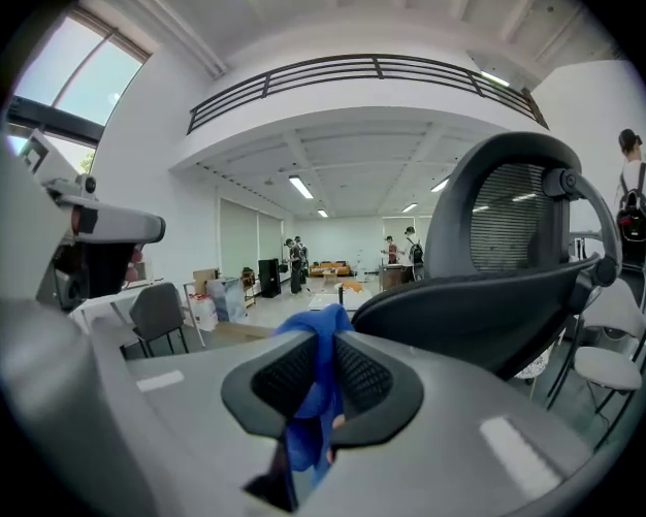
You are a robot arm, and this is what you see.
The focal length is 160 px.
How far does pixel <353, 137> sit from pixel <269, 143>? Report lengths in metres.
approx 1.26 m
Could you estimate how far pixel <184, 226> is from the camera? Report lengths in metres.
The camera is 2.17 m from pixel <184, 226>.
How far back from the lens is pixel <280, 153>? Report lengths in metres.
It's 2.26 m away.
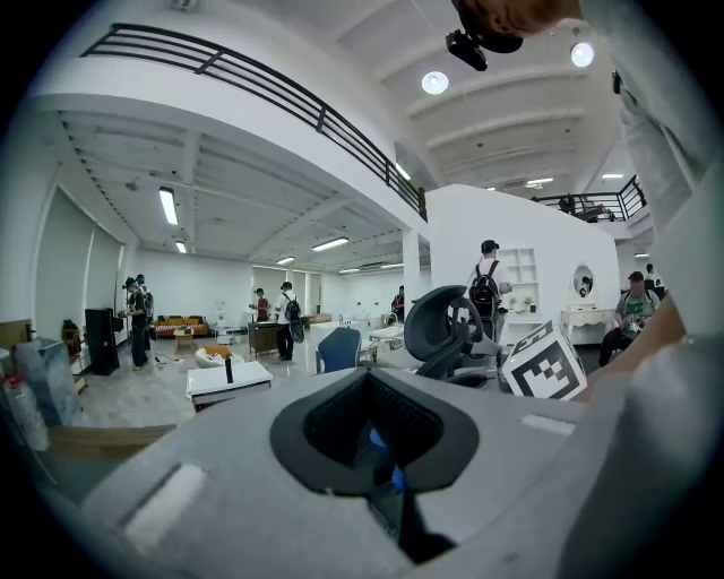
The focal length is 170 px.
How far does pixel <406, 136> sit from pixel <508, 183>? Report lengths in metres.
approx 5.86 m
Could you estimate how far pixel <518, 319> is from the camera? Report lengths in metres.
The camera is 2.42 m from pixel <518, 319>.
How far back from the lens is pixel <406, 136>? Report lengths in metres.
It's 3.40 m away.
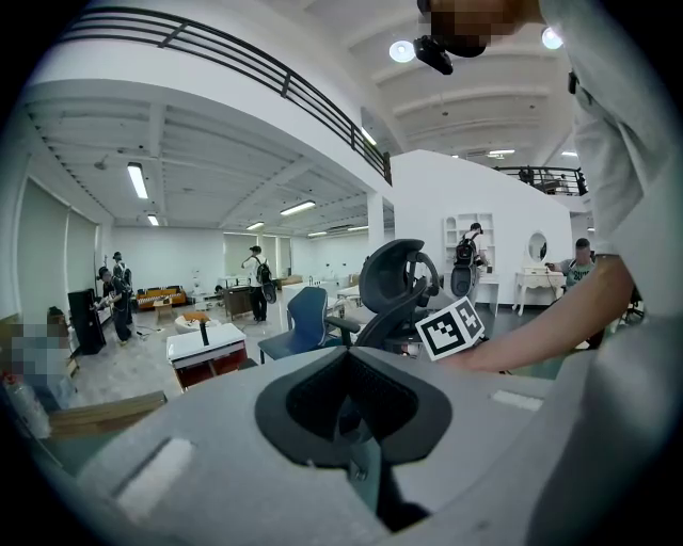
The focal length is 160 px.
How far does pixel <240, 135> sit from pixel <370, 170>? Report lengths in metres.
approx 2.23 m
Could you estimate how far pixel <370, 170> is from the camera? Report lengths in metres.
The camera is 2.75 m from pixel <370, 170>.
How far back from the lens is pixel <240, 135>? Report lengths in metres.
It's 1.43 m away.
